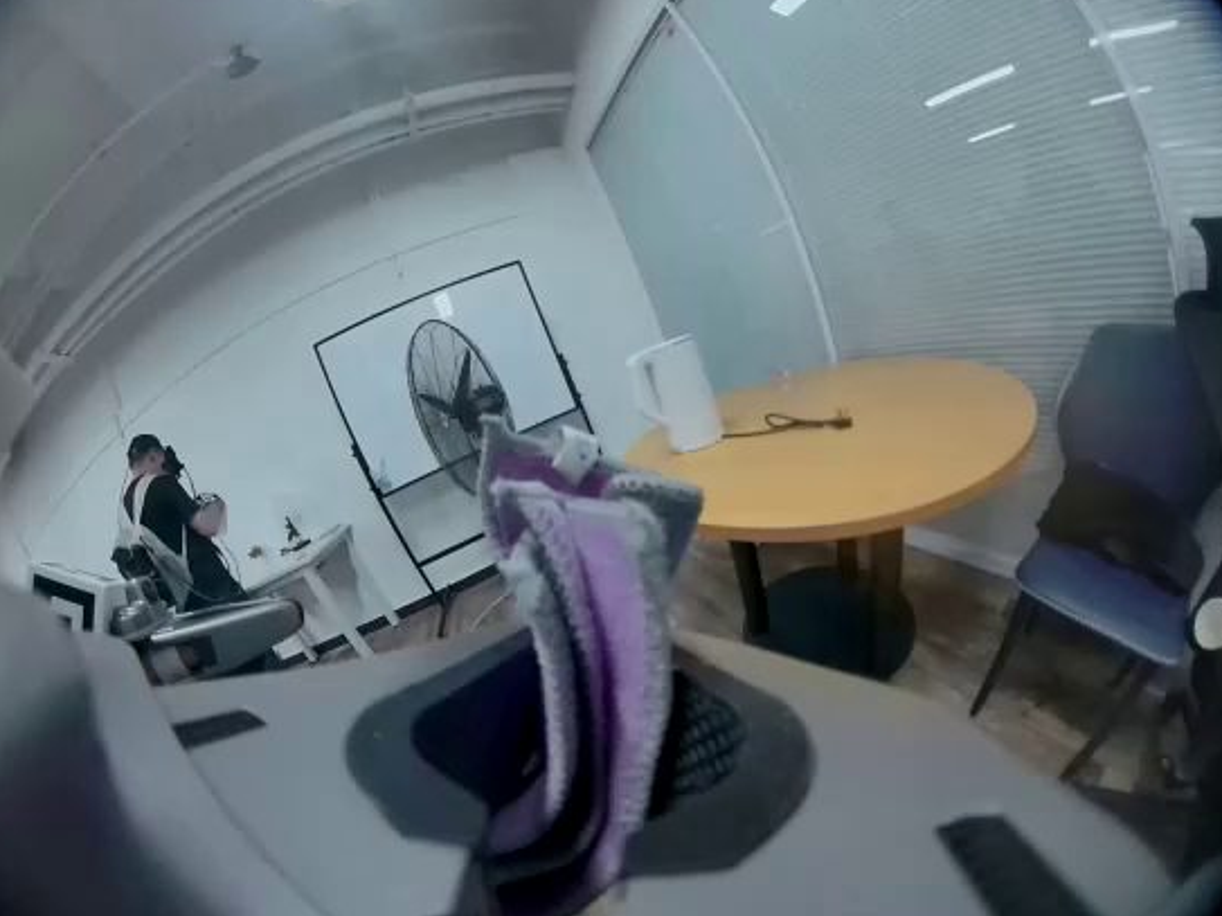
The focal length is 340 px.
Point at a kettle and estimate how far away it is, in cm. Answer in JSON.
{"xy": [674, 392], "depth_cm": 74.8}
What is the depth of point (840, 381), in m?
0.850
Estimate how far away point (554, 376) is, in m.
1.874
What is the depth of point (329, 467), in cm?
180.6
